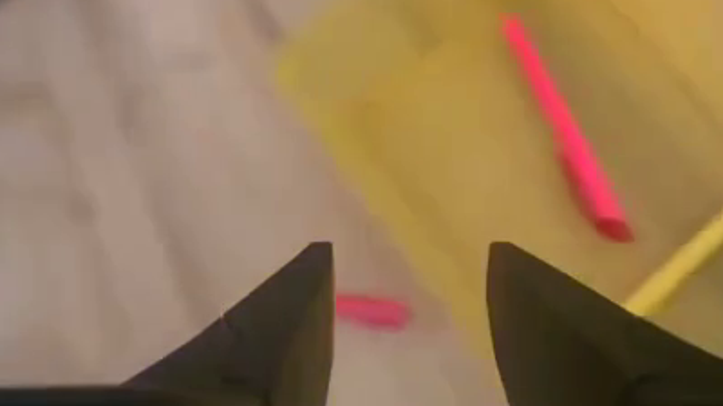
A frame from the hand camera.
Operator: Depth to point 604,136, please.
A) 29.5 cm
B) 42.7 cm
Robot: A) 29.5 cm
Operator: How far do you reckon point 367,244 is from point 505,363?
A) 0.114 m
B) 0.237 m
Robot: B) 0.237 m
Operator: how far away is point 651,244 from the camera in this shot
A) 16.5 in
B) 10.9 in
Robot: B) 10.9 in
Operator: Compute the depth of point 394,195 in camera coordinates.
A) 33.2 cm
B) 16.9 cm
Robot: A) 33.2 cm
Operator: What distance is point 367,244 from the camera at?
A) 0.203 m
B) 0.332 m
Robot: B) 0.332 m
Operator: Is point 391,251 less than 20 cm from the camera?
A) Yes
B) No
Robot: B) No
